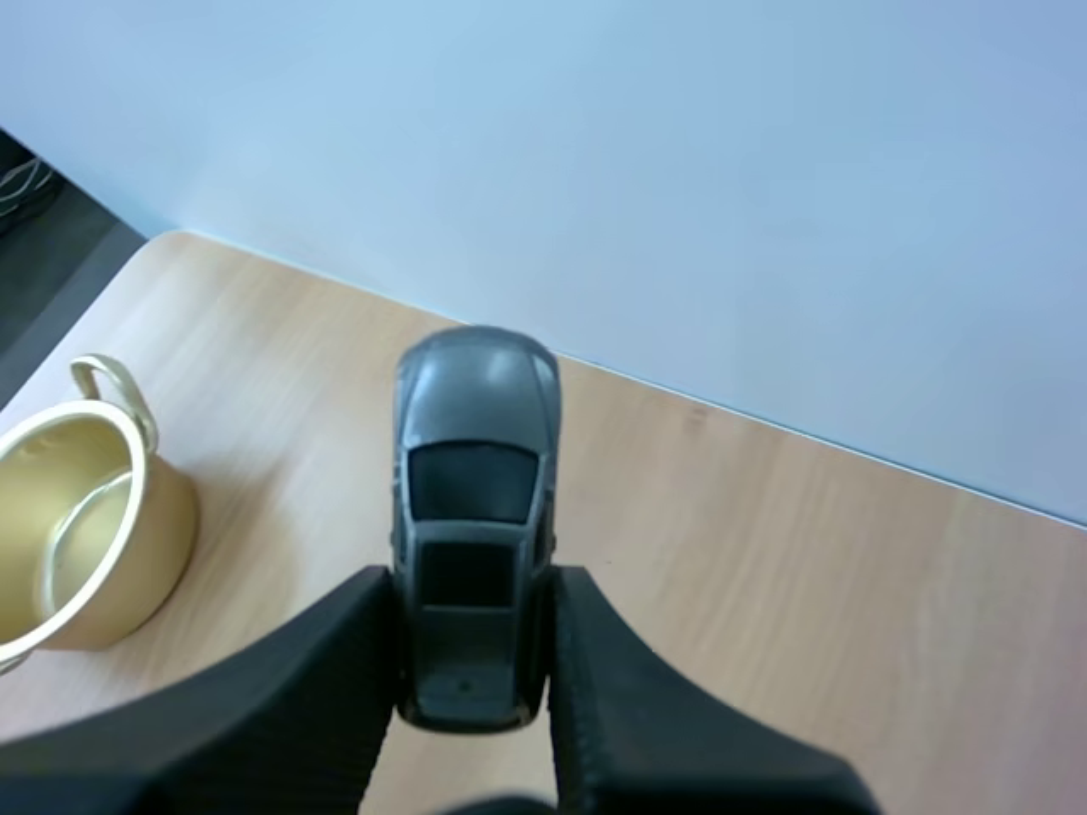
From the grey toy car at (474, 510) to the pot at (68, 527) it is 48.6 cm.
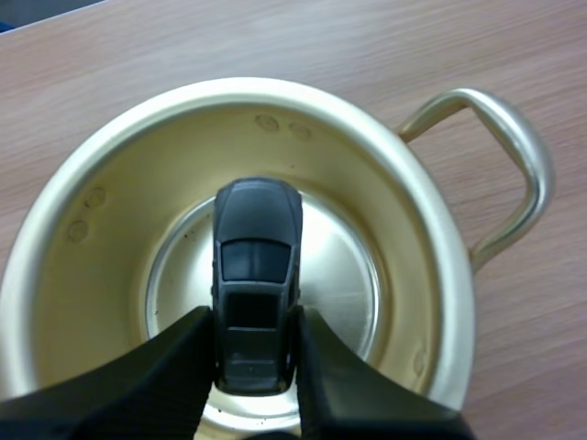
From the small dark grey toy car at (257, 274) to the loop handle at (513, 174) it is 15.5 cm.
